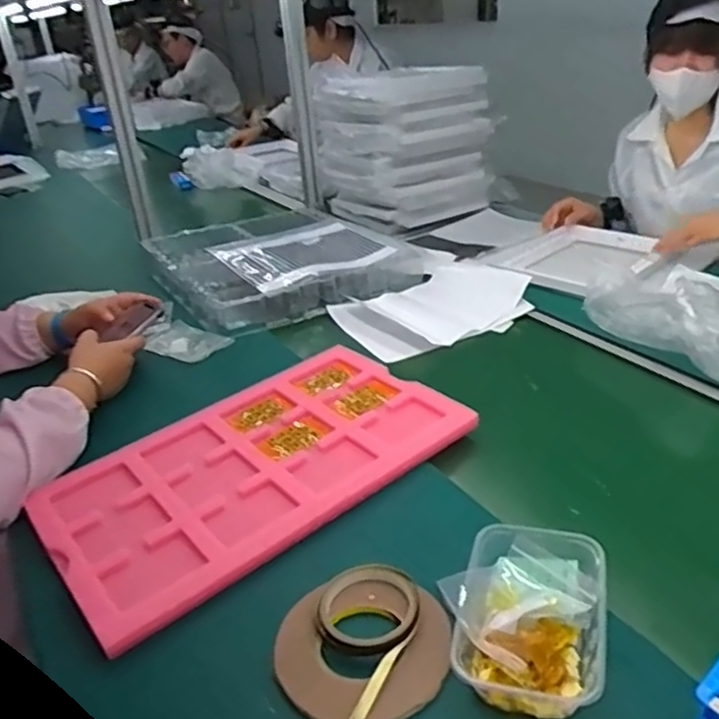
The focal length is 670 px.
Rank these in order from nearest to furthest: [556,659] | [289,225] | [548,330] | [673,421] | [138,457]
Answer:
[556,659], [138,457], [673,421], [548,330], [289,225]

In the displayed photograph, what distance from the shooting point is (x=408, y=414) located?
0.898 m

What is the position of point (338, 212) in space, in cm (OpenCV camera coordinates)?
(-5.9, -41.3, 189.8)

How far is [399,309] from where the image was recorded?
4.342 ft

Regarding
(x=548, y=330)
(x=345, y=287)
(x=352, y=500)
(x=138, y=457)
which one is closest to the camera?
(x=352, y=500)

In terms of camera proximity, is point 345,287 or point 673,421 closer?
point 673,421

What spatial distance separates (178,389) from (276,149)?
1911 mm

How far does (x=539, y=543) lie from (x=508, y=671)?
0.440 ft

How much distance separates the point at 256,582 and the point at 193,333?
2.154ft

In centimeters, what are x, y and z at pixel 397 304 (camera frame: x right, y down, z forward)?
(7.4, -10.7, 132.8)

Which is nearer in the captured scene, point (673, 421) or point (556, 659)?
point (556, 659)

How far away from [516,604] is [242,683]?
0.814 ft

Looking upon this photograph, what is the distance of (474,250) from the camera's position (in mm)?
1495

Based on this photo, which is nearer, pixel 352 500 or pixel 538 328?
pixel 352 500

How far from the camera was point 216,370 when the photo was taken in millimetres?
1196

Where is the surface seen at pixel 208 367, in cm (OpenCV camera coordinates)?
(-26.7, 1.5, 119.4)

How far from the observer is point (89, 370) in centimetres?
105.4

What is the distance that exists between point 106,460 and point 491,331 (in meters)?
0.635

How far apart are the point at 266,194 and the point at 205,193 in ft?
0.943

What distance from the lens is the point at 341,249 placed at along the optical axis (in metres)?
1.532

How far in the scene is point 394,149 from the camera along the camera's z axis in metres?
1.579

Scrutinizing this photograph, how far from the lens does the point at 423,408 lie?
35.62 inches

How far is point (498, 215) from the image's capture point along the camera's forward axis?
1.710m
